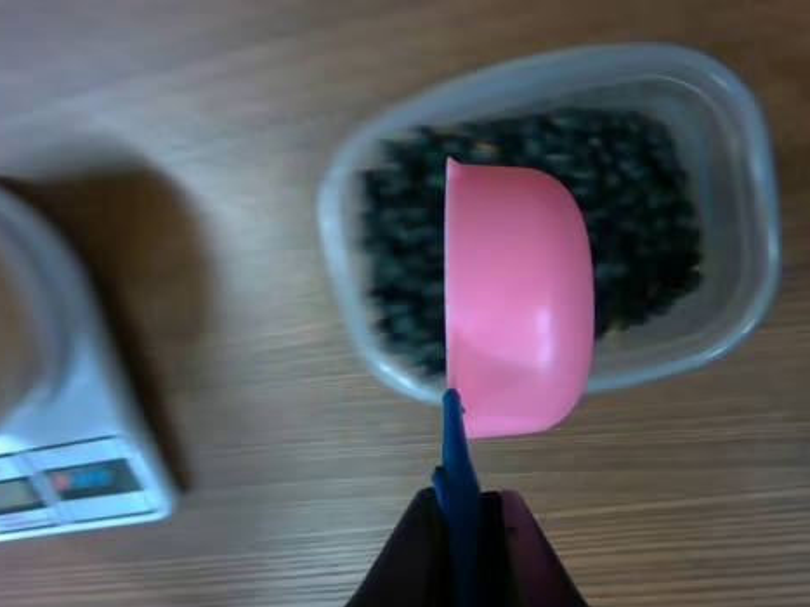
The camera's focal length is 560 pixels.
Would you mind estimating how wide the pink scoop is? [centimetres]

~4.0cm

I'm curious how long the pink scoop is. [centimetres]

~7.5cm

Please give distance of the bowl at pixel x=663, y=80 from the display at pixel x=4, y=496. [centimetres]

~43.5cm

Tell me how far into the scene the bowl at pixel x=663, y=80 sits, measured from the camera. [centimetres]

~19.1cm

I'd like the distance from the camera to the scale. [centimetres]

~33.5cm

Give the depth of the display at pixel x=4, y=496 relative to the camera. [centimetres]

~34.7cm

